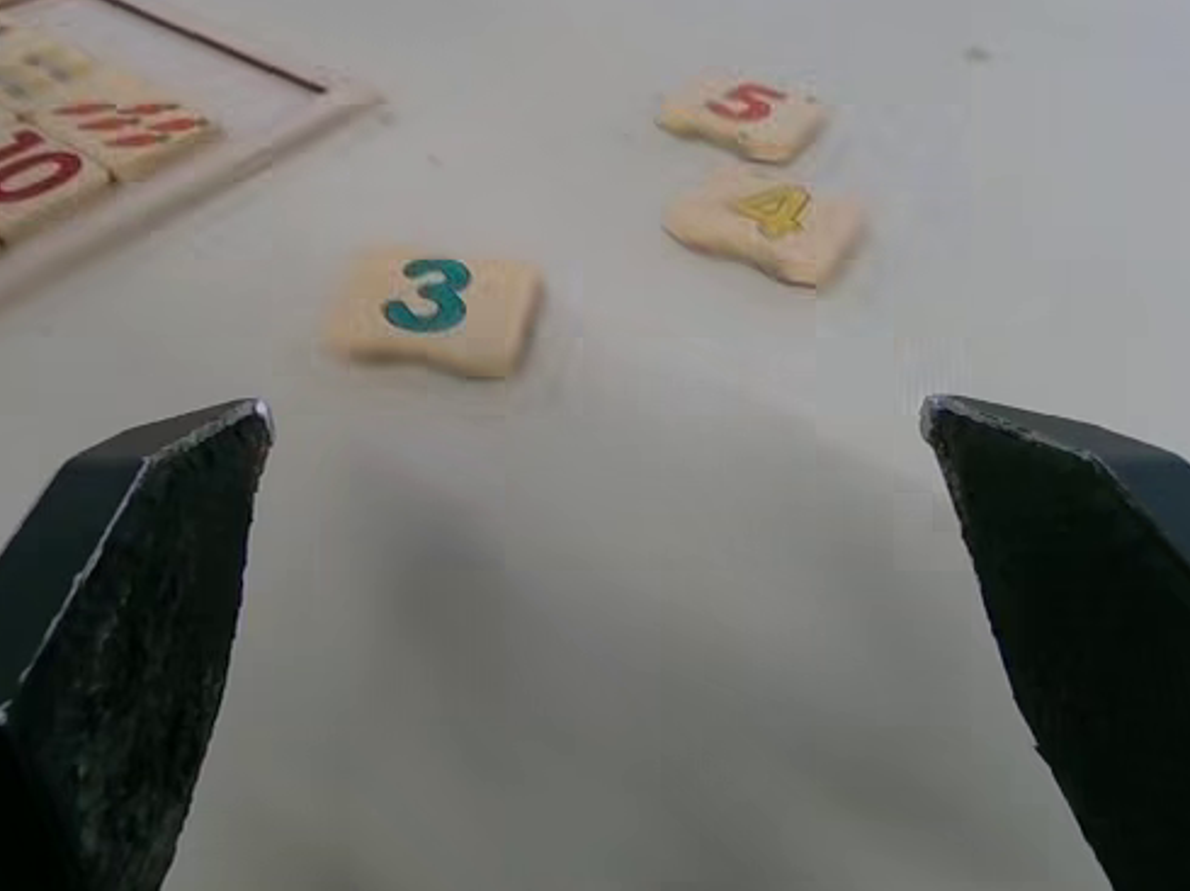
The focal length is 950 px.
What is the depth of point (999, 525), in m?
0.09
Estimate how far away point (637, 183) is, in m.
0.21
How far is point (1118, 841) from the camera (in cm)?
7.1
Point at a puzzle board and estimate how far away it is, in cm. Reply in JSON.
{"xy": [258, 103], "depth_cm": 22.9}
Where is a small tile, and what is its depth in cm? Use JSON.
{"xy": [448, 314], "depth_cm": 17.1}
